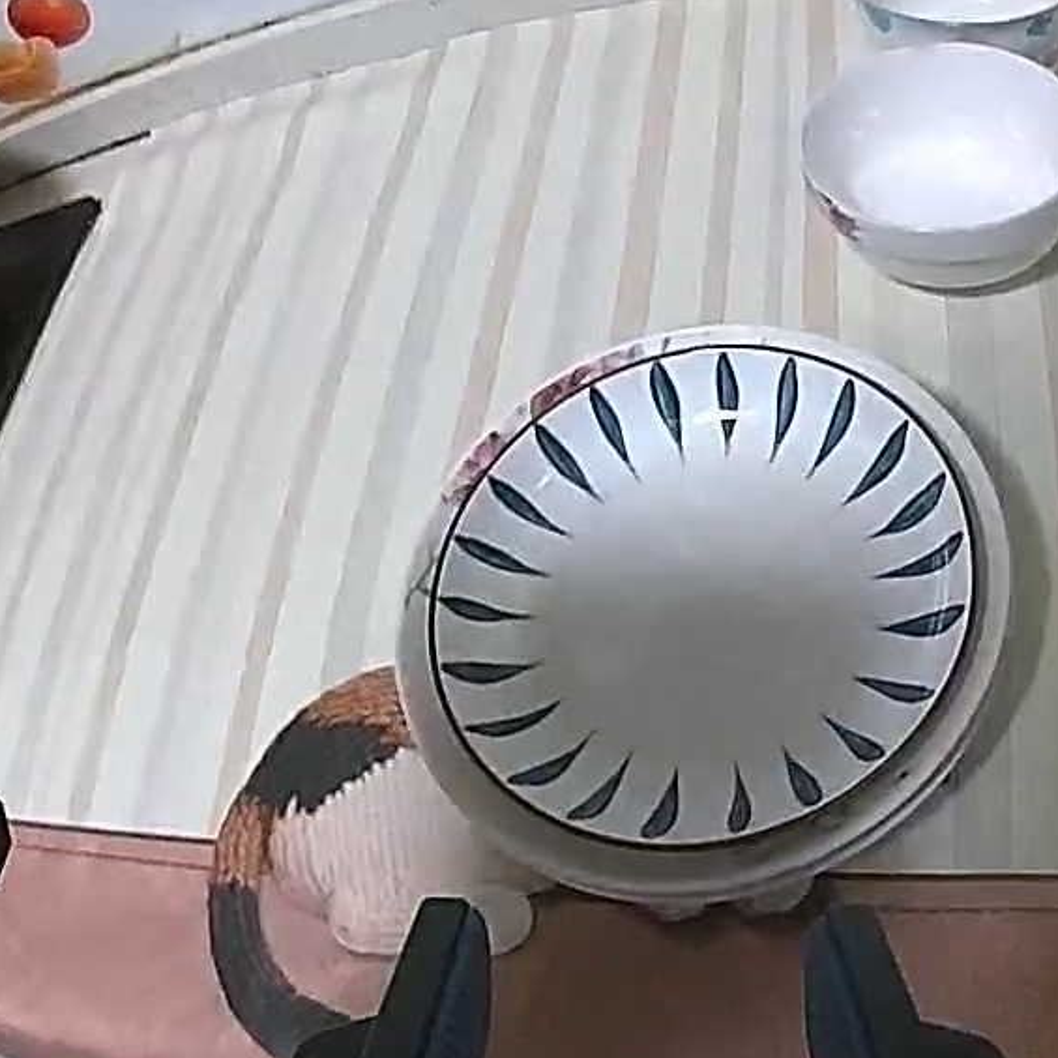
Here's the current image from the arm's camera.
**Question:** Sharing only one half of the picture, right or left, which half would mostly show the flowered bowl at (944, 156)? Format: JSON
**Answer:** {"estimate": "right"}

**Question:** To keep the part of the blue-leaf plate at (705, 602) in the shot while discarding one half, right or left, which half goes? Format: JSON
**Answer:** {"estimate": "left"}

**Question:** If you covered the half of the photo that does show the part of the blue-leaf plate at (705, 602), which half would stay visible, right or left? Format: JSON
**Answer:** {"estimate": "left"}

